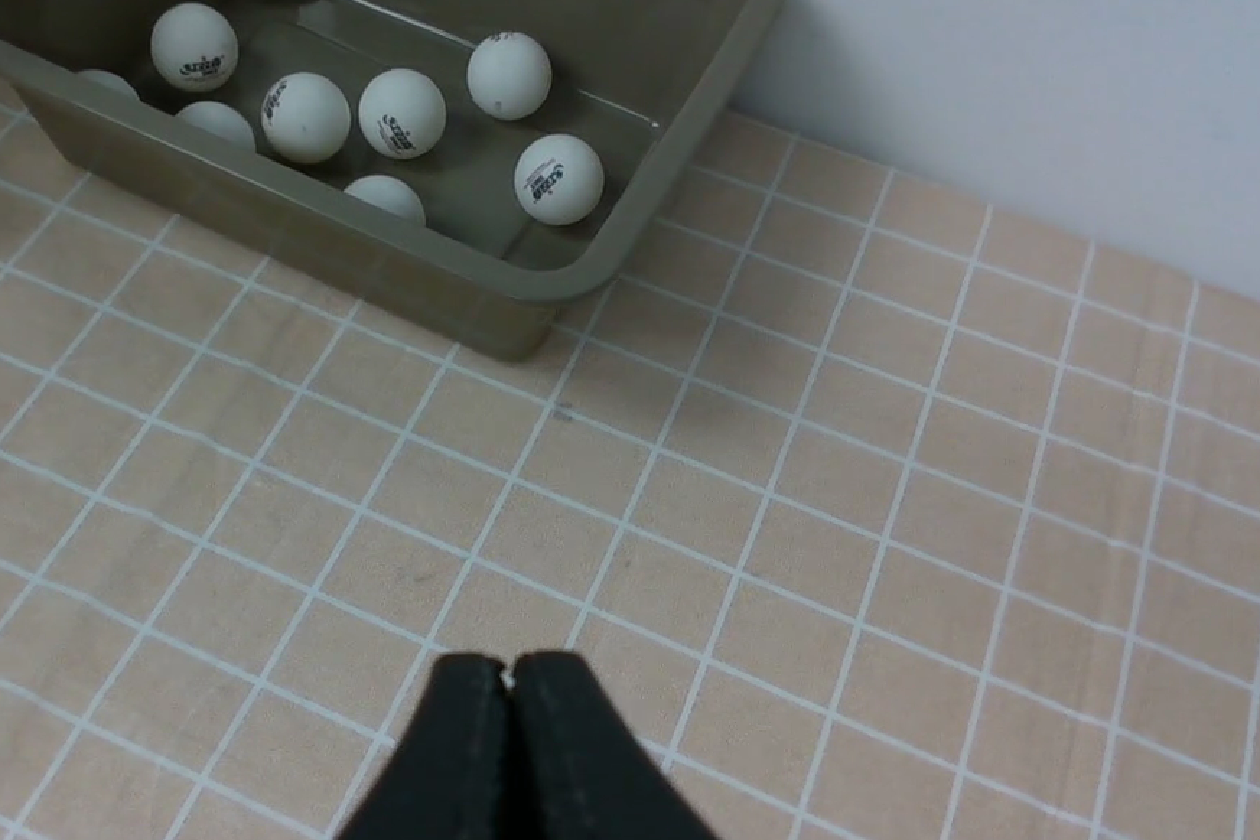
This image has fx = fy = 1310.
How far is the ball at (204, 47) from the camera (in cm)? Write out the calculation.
Physical span ≈ 3.9 cm
Opposite edges: (150, 47), (237, 47)
Apparent span = 237 − 150 = 87 px
Depth = focal length × physical span / apparent span = 1310 × 3.9 / 87 = 58.7 cm
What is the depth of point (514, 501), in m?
0.518
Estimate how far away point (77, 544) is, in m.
0.499
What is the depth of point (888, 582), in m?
0.507
